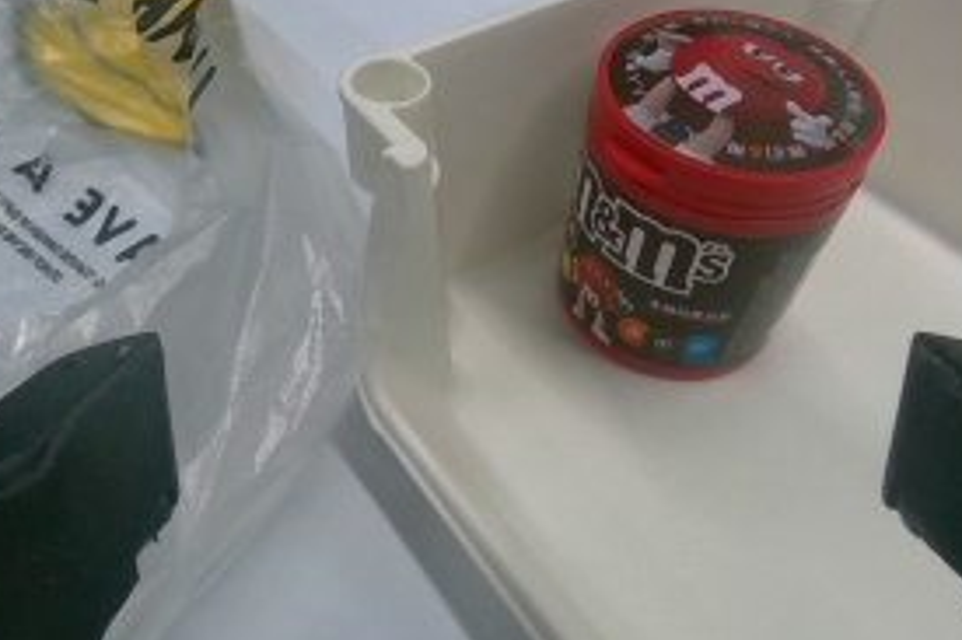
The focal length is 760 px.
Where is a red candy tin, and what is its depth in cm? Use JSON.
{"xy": [736, 110], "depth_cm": 16.1}
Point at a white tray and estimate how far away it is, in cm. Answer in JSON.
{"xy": [739, 606], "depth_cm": 17.1}
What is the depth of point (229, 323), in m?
0.15
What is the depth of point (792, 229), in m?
0.16
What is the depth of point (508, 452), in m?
0.19
